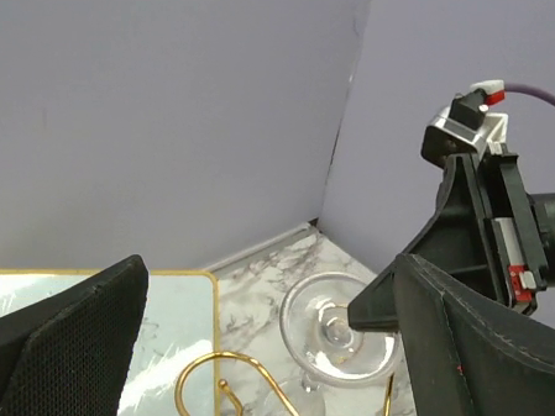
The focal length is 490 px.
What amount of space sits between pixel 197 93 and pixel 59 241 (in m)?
0.268

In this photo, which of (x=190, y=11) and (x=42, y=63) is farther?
(x=190, y=11)

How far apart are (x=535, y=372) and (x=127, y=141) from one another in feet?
2.038

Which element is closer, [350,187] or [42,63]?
[42,63]

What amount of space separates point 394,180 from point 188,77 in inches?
16.90

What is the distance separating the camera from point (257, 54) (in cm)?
70.5

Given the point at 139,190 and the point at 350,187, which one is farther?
the point at 350,187

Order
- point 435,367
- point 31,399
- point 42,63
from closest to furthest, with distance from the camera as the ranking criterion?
point 31,399, point 435,367, point 42,63

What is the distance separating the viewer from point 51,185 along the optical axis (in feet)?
1.942

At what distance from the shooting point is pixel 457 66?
72.6 centimetres

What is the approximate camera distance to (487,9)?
0.667 metres

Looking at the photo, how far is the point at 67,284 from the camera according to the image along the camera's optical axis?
60.0 cm

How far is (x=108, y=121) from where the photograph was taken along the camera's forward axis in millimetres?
598

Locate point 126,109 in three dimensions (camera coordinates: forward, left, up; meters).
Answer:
(0.607, 0.187, 0.123)

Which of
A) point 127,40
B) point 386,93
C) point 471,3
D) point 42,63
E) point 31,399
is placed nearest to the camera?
point 31,399

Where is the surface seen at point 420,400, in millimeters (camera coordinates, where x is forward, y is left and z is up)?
(121, -36, -49)

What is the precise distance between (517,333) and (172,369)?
563 millimetres

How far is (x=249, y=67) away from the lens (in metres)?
0.706

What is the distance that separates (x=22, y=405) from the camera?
0.266 ft

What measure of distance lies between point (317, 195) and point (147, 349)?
52.5 cm

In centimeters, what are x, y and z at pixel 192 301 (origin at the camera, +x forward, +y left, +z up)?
(62.8, 10.9, -12.1)

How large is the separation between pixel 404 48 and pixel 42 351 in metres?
0.794

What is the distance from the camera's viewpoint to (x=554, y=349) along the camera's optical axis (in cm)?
7.3
